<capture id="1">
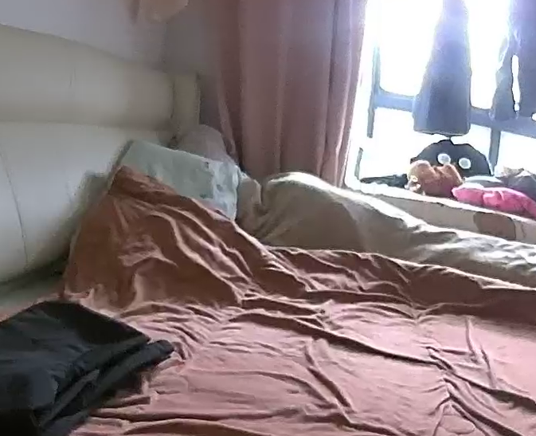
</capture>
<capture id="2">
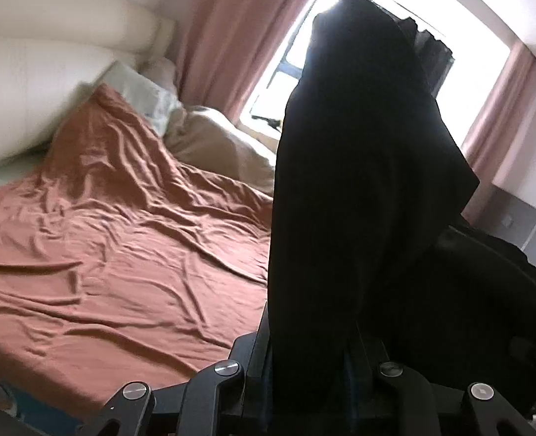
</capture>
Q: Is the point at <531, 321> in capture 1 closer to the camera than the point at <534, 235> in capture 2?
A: Yep
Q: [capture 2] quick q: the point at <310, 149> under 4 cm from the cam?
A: Nope
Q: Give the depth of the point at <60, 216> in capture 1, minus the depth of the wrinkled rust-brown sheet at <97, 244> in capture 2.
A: 52.0 cm
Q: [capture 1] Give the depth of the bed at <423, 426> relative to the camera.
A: 55.6 cm
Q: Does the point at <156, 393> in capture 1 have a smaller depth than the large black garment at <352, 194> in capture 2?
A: Nope
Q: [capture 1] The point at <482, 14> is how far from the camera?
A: 230.1 cm
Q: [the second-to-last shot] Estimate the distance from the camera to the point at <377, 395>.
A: 64.3 cm
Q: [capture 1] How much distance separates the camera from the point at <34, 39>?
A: 110.5 cm
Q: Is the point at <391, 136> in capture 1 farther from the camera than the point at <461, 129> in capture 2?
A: Yep
